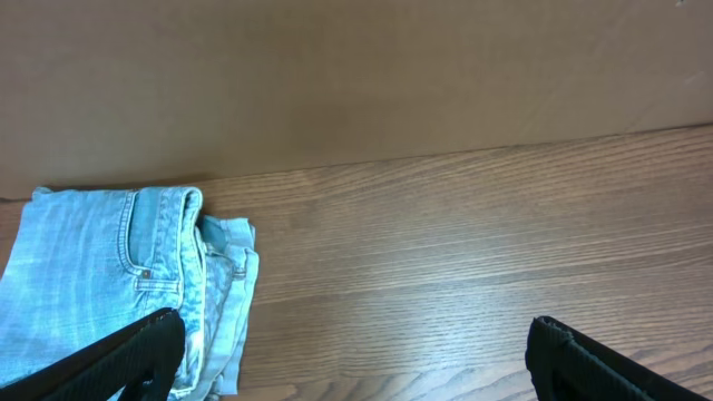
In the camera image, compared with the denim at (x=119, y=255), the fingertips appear lower.
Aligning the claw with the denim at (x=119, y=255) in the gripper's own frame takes 26.3 cm to the left and 15.7 cm down.
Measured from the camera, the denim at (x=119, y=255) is 39.8 cm away.
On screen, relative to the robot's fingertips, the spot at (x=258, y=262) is higher.
